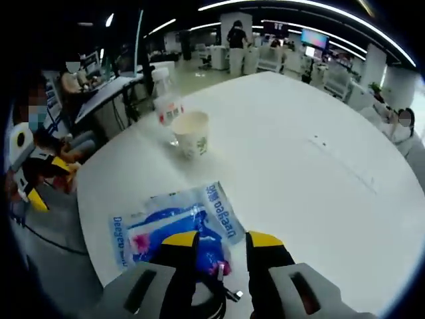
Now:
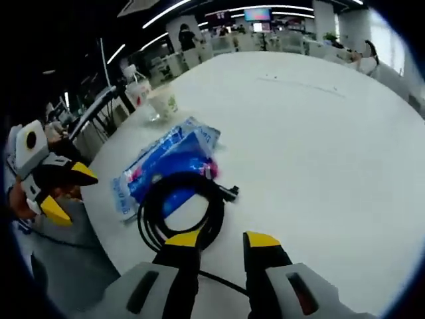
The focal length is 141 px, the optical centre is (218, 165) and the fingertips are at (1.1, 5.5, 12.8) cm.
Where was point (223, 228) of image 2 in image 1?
[225, 316]
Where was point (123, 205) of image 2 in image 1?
[122, 257]
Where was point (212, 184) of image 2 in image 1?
[221, 285]
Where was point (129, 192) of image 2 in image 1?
[131, 256]
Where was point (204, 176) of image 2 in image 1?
[215, 276]
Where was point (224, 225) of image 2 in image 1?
[226, 315]
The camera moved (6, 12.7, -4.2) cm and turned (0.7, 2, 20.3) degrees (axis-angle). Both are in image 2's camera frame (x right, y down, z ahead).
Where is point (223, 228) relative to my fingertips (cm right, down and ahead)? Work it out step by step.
Match in image 1: (225, 316)
Lens distortion: too large to triangulate
Depth by eye: about 15.2 cm
Right of the camera: about 0.6 cm
Down from the camera: about 7.2 cm
Offset = (right, down, depth) - fingertips = (0.6, 7.2, 15.2) - (1.1, 5.5, 12.8) = (-0.5, 1.7, 2.4) cm
If I closed now, would that point be between the fingertips? no
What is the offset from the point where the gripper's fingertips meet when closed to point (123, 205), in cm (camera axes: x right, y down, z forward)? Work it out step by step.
Match in image 1: (122, 257)
Lens distortion: too large to triangulate
Depth by eye: about 18.7 cm
Right of the camera: about -15.7 cm
Down from the camera: about 6.6 cm
Offset = (right, down, depth) - fingertips = (-15.7, 6.6, 18.7) - (1.1, 5.5, 12.8) = (-16.8, 1.1, 5.9) cm
If I closed now, would that point be between the fingertips? no
